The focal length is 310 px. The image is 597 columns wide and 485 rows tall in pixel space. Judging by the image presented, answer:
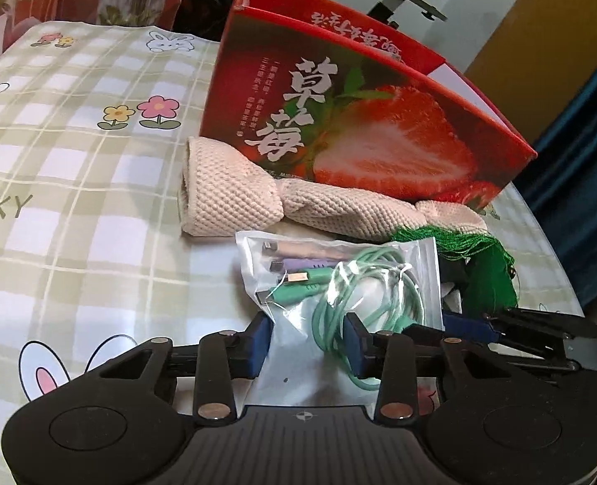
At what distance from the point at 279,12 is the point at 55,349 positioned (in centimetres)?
40.1

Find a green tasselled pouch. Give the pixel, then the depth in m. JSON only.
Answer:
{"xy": [489, 277], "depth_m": 0.224}

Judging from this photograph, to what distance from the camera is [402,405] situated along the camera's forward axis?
61 mm

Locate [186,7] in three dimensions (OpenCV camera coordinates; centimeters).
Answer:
(-39.5, -81.8, 79.5)

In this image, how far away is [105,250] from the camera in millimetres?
162

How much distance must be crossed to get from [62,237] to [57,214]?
0.020 meters

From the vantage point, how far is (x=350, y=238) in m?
0.235

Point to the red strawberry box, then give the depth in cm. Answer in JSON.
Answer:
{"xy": [373, 131], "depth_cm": 21.6}

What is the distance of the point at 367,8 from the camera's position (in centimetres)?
98.2

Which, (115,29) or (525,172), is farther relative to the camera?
(525,172)

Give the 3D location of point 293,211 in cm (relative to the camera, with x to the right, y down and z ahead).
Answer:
(-0.4, -2.1, 21.3)

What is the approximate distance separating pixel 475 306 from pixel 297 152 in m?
0.190

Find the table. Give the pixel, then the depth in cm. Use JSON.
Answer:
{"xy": [82, 172], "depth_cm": 18.4}

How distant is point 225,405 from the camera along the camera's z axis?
6.3 cm

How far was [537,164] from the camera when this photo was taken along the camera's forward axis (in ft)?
2.337

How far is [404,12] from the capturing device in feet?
3.171

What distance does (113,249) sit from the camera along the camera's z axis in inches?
6.48

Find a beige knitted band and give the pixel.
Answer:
[236, 197]

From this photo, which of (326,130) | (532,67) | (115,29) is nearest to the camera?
(326,130)

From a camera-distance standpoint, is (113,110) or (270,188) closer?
(270,188)

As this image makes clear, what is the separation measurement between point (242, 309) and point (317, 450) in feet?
0.436
